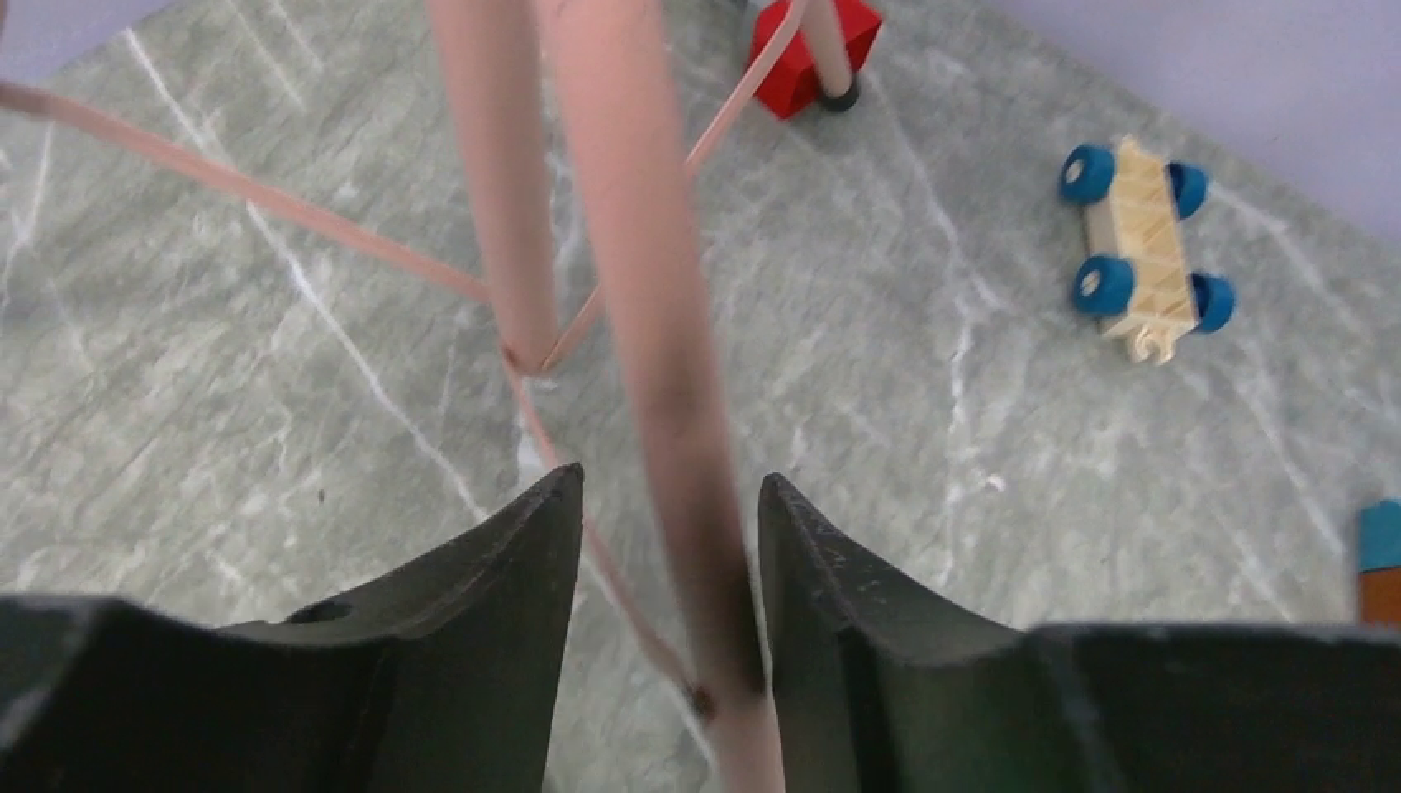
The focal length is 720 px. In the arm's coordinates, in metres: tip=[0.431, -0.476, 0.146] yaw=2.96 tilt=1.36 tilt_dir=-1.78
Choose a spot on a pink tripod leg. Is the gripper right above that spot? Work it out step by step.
Pink tripod leg: at (605, 37)
Going straight down, the gripper lands at: (635, 598)
Gap right in the image ≈ -0.016 m
Gap up in the image ≈ 0.012 m
Image right, in the arm's axes = (cos(yaw), sin(yaw)) = (cos(2.96), sin(2.96)) = (-0.984, 0.181)
Image up, in the arm's axes = (-sin(yaw), cos(yaw)) = (-0.181, -0.984)
Move = gap right * image right + gap up * image up = -0.016 * (-0.984, 0.181) + 0.012 * (-0.181, -0.984) = (0.014, -0.015) m
New position = tip + move = (0.431, -0.476) + (0.014, -0.015) = (0.445, -0.491) m
Distance to move = sqrt(0.014^2 + (-0.015)^2) = 0.021 m
Lined up (within 0.02 m)? 0.021 >= 0.02, so no
